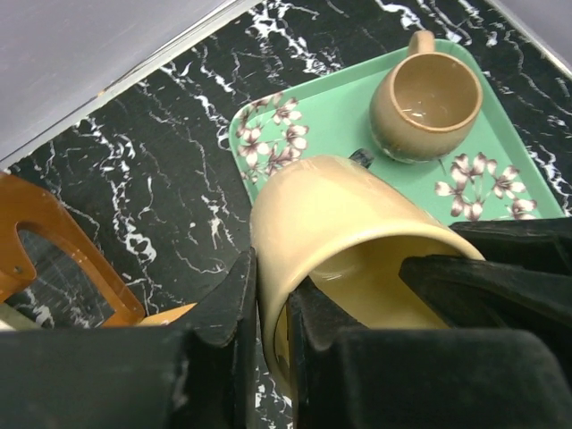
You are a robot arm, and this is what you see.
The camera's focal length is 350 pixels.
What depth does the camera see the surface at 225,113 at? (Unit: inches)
16.8 in
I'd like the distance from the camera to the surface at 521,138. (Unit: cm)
41.1 cm
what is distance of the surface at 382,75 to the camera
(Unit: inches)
16.8 in
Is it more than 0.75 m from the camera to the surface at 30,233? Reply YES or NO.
NO
